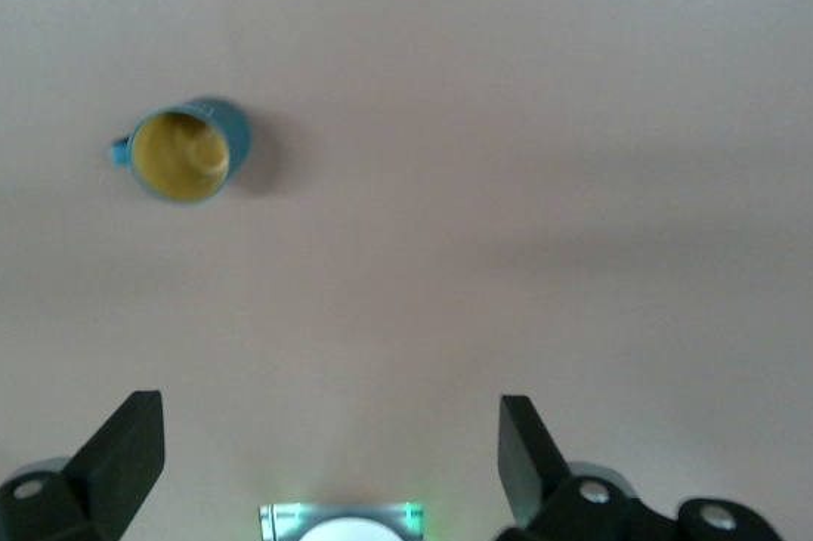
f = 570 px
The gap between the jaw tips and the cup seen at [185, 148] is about 43 centimeters.
